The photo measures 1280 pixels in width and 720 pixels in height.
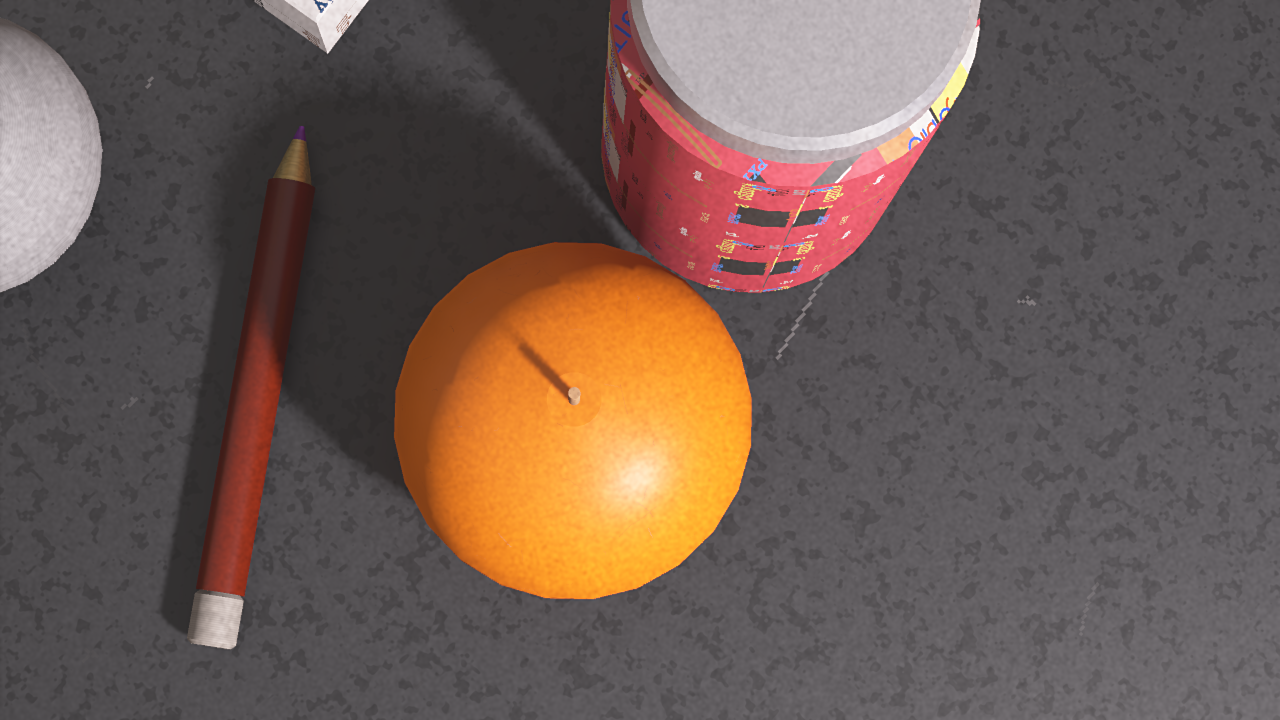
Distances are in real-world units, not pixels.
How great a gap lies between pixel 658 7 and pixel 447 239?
6.02 inches

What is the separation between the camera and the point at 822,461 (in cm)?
58.4

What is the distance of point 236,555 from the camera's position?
0.565 metres

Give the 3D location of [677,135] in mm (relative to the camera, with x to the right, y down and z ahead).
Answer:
(7, -43, 465)

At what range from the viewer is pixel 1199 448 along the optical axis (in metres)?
0.587

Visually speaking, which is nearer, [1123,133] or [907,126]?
[907,126]

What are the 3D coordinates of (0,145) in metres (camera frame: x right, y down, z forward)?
(-0.139, -0.047, 0.526)

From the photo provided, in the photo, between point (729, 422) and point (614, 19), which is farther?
point (729, 422)

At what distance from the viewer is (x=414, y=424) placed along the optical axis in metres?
0.524

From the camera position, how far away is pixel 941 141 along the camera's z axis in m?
0.596

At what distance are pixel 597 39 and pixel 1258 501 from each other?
0.647 feet

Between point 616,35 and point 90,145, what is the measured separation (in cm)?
14.6

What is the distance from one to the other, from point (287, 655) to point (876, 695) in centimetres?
14.1

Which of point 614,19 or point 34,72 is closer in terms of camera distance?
point 614,19

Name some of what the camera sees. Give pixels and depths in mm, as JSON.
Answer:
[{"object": "marker", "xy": [253, 401], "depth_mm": 570}]

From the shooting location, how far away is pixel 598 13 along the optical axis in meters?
0.598

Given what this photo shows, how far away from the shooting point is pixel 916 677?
0.577m

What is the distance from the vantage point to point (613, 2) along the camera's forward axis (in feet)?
1.539
